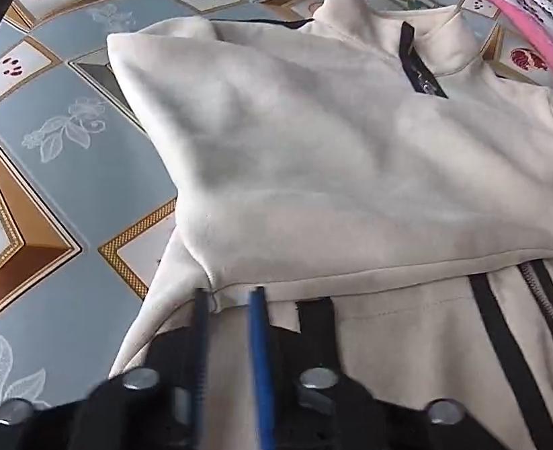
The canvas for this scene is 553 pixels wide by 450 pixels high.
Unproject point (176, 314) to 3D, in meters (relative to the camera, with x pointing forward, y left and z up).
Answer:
(0.153, 0.038, -0.035)

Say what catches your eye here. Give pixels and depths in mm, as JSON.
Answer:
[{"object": "table", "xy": [66, 175], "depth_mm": 192}, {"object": "cream jacket", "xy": [335, 148], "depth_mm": 250}]

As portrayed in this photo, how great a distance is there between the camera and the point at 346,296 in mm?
189

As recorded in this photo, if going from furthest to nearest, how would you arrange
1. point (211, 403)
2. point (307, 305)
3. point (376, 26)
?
1. point (376, 26)
2. point (307, 305)
3. point (211, 403)

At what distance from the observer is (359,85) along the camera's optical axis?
1.009 ft

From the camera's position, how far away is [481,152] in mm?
279

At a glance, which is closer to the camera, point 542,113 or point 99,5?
point 99,5

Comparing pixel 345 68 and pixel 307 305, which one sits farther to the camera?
pixel 345 68

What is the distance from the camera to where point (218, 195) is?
18.2 centimetres

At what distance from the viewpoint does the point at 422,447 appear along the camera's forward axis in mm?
67

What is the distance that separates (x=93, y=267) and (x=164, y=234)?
0.124ft

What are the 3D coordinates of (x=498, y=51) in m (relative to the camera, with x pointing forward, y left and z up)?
(0.474, -0.315, 0.230)

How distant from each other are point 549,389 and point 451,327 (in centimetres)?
7.1

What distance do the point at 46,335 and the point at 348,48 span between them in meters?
0.315

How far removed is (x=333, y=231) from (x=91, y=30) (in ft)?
0.807

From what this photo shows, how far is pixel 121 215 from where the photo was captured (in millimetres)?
189

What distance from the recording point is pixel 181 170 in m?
0.192

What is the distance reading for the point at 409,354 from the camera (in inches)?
6.95
